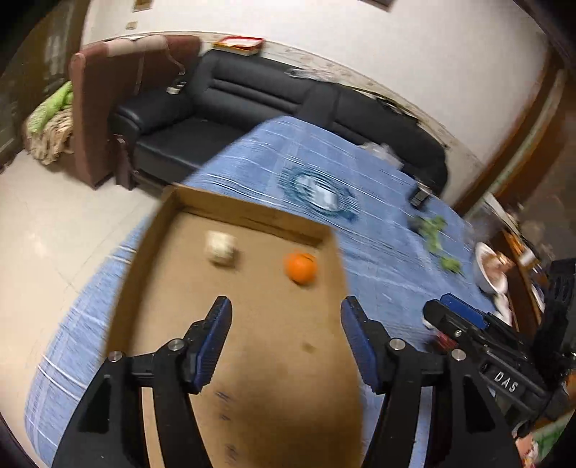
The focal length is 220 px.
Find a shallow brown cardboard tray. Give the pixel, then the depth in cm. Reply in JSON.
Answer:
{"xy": [252, 342], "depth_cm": 18.5}

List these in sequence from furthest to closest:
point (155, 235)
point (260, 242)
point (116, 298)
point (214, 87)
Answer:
1. point (214, 87)
2. point (260, 242)
3. point (155, 235)
4. point (116, 298)

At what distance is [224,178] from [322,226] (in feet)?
0.529

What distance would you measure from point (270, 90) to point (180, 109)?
0.547 m

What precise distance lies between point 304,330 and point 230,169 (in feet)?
0.844

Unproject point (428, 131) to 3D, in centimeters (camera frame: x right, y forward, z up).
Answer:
(98.2, 115.7, 76.8)

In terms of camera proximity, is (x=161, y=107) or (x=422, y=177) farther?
(x=422, y=177)

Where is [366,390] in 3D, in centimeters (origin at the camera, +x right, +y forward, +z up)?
(8.8, 19.2, -16.3)

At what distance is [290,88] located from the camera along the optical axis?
105.5 cm

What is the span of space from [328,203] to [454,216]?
543mm

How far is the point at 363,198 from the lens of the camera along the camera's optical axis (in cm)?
42.9

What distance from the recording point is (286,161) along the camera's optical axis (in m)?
0.412

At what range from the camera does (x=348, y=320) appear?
99mm

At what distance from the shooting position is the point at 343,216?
0.366m

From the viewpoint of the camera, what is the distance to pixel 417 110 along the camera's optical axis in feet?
3.640

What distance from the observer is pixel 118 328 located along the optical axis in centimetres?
12.4

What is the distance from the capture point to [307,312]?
8.96 inches

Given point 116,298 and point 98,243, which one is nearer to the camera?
point 116,298

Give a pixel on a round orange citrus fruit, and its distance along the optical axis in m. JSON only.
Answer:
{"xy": [301, 268], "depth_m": 0.232}
